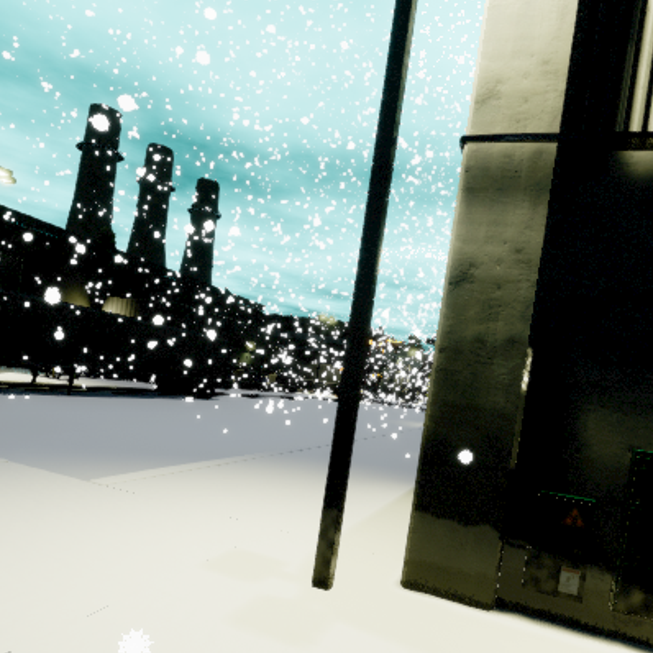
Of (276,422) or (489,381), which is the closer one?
(489,381)

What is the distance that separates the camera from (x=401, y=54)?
5580mm

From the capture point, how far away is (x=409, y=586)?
209 inches

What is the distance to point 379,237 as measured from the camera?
543cm

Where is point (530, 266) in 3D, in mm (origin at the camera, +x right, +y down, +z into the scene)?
(2104, -587, 5378)

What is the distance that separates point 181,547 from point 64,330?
20.2 metres

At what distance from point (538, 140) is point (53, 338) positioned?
73.0ft

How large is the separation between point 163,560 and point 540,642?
3807mm

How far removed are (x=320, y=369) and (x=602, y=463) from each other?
69.0 meters

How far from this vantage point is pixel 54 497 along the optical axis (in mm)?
7095

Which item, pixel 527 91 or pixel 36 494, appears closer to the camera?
pixel 527 91

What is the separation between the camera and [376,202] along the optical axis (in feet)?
17.8

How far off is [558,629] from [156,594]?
3843mm

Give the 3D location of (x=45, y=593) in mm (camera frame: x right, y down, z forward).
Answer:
(-2354, 2253, 4301)

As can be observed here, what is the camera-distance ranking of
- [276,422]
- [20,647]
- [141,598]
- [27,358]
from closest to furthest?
[20,647], [141,598], [27,358], [276,422]

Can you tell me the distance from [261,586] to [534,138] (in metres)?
5.28

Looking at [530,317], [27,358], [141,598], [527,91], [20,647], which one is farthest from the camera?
[27,358]

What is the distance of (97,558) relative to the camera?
17.0 feet

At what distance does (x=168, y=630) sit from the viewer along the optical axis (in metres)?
3.90

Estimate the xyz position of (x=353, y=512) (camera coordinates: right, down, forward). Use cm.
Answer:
(46, 310, 835)

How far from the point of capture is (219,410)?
1049 inches

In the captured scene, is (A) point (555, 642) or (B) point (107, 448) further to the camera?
(B) point (107, 448)

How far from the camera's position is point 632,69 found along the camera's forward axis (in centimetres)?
552
